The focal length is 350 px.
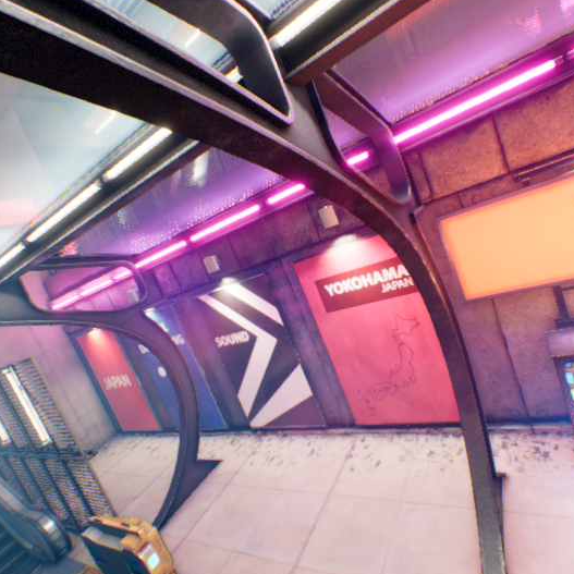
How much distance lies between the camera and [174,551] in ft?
24.2

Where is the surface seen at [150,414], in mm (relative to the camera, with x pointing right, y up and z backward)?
(-5118, -4793, -13237)

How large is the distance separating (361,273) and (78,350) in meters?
12.9

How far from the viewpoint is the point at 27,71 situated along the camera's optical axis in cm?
137

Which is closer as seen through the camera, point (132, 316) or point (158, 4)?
point (158, 4)

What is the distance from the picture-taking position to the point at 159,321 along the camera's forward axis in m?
11.2

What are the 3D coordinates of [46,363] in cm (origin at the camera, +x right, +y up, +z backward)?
(-940, -297, -1379)

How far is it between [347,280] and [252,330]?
3183 mm

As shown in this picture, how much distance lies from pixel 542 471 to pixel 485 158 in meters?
5.32

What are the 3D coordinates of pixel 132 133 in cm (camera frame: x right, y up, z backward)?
(-889, 886, -2017)

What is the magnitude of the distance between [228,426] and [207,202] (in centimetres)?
704

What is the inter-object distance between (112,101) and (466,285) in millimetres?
6201

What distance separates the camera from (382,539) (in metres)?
5.78

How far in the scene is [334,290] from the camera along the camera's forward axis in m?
7.75

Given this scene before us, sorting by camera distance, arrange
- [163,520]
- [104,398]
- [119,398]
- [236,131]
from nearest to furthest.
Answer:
[236,131] → [163,520] → [119,398] → [104,398]

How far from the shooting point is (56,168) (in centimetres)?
1767

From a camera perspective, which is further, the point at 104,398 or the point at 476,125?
the point at 104,398

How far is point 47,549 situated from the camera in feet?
28.4

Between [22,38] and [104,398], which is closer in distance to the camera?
[22,38]

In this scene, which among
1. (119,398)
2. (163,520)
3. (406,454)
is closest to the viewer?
(406,454)

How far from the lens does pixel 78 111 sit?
16903mm

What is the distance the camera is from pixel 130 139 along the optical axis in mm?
19935

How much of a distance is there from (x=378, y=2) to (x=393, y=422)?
25.8ft
